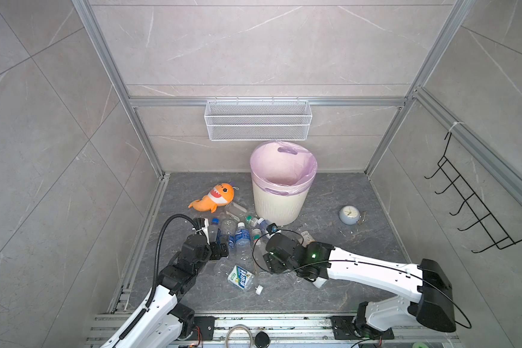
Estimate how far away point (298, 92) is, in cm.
92.1
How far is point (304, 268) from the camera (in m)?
0.54
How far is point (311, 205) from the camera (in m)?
1.09
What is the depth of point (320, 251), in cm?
53.9
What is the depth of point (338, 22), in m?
0.73
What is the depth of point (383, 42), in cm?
78.1
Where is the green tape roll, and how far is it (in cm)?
(416, 346), 71.5 cm
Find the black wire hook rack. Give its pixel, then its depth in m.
(501, 241), 0.594 m
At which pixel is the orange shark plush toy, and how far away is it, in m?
(221, 194), 1.021 m
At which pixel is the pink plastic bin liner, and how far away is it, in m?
(282, 167), 1.014 m
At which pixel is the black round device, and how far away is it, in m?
(262, 340), 0.646 m
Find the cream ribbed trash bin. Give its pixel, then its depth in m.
(280, 209), 0.888 m
